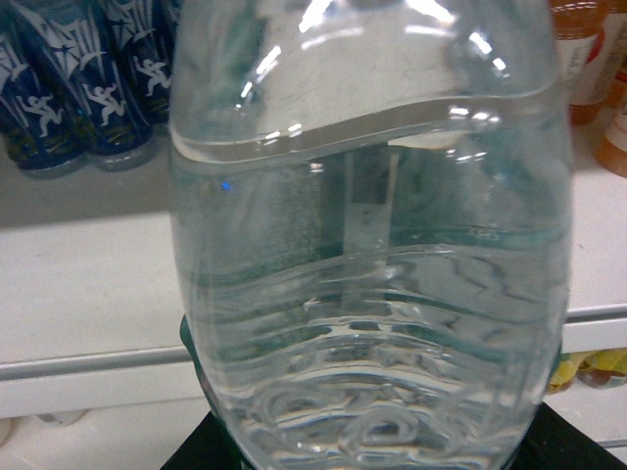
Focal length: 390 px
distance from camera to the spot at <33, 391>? 9.8 inches
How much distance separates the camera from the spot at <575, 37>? 12.7 inches
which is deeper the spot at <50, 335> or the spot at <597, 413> the spot at <597, 413>
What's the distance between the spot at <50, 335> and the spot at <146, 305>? 2.4 inches
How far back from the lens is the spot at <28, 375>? 9.7 inches
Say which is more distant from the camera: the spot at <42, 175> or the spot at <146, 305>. the spot at <42, 175>
